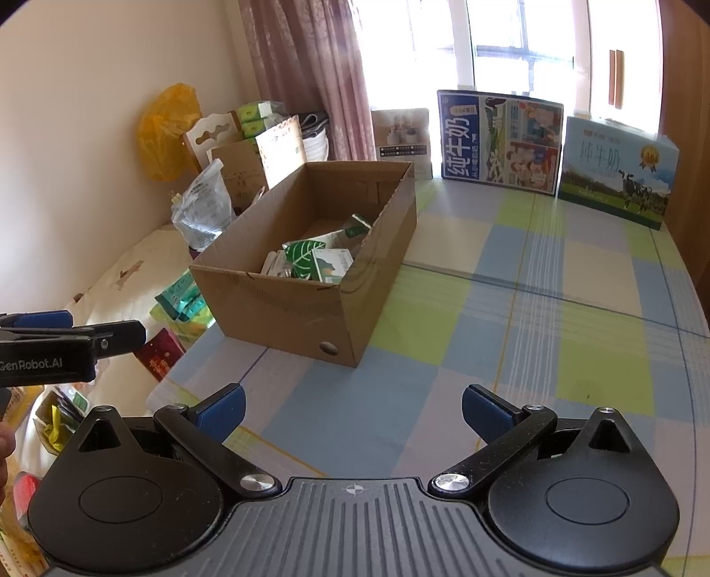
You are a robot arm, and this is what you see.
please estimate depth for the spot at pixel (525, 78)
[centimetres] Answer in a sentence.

The spot at pixel (525, 78) is at a depth of 127.9 cm.

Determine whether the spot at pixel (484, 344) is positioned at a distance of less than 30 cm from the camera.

no

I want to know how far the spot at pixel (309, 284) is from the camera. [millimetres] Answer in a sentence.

Measured from the camera, the spot at pixel (309, 284) is 316 mm away.

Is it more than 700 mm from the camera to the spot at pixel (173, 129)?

yes

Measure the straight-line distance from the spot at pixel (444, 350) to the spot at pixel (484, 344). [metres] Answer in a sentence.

A string stretched from the spot at pixel (444, 350) to the spot at pixel (484, 344) would measure 0.053 m.

